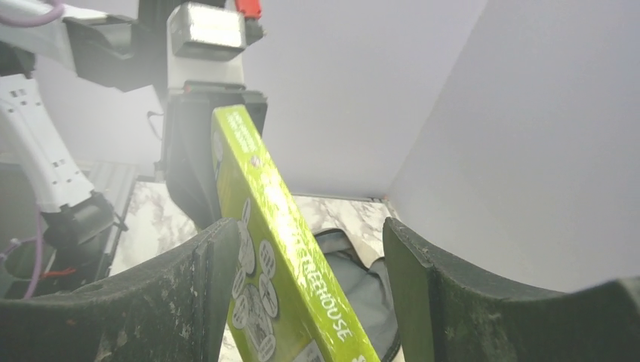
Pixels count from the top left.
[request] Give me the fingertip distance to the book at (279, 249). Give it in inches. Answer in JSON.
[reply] {"value_in": 1.4}
